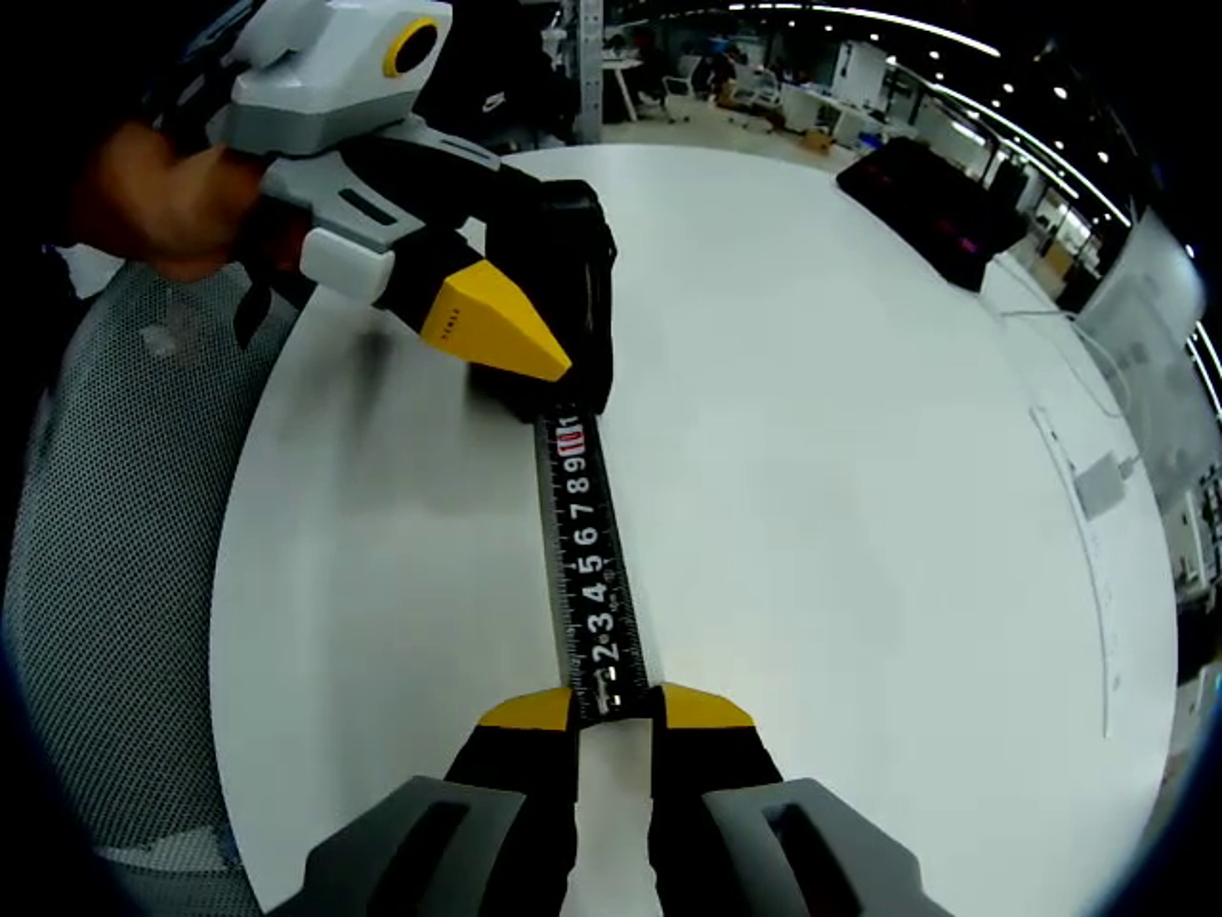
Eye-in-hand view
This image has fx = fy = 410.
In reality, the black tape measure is 2 centimeters wide.
